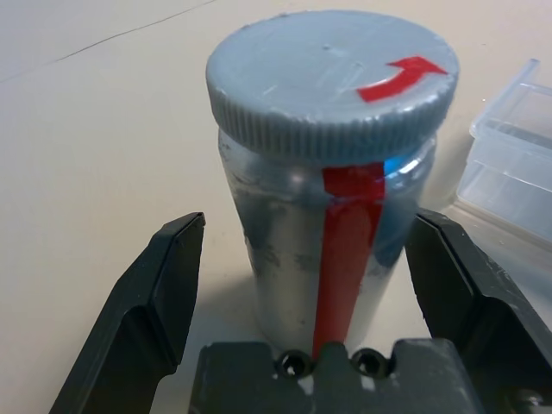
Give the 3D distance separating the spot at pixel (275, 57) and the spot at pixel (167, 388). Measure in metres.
0.140 metres
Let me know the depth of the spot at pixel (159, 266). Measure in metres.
0.086 metres
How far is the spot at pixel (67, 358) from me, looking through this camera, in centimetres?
15.2 centimetres
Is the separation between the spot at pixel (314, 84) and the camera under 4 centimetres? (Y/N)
N
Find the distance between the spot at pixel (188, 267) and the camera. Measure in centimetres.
10.4 centimetres
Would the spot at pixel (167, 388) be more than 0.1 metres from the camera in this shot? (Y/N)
Y
